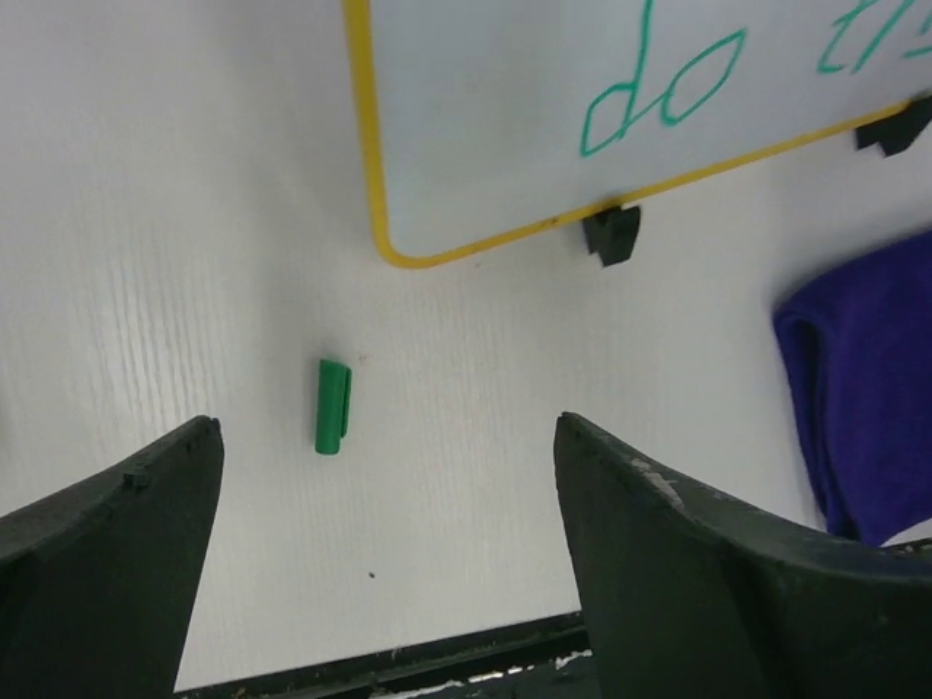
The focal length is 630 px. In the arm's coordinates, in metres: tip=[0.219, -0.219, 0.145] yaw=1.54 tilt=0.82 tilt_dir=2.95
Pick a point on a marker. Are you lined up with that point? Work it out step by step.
Marker: pixel (335, 372)
Spot straight below the gripper: (340, 372)
Offset right in the picture ≈ -0.002 m
Offset up in the picture ≈ 0.000 m
Picture right, in the arm's axes = (cos(yaw), sin(yaw)) = (cos(1.54), sin(1.54)) = (0.031, 1.000)
Picture up, in the arm's axes = (-sin(yaw), cos(yaw)) = (-1.000, 0.031)
Move = offset right × picture right + offset up × picture up = -0.002 × (0.031, 1.000) + 0.000 × (-1.000, 0.031) = (0.000, -0.002) m
Goal = tip + move = (0.219, -0.219) + (0.000, -0.002) = (0.219, -0.221) m
Distance to move = √(0.000² + (-0.002)²) = 0.002 m
Lined up (within 0.02 m)? 0.002 < 0.02, so yes
